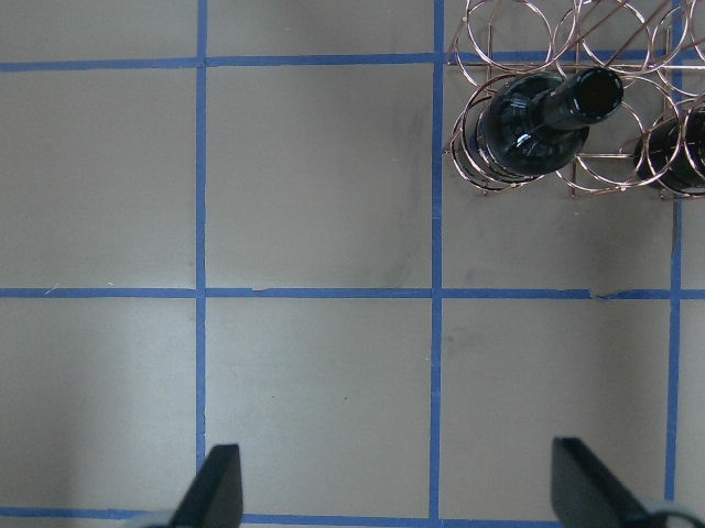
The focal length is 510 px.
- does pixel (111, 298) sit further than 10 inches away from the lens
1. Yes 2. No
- 1.
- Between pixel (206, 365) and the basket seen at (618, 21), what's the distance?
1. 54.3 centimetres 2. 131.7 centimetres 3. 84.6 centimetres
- 1.
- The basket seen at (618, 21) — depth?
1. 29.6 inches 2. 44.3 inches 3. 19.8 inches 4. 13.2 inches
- 3.
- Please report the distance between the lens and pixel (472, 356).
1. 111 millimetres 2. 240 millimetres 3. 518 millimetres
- 3.
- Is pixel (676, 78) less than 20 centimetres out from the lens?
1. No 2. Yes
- 1.
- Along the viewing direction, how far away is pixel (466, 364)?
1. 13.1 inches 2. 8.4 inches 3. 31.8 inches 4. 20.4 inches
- 4.
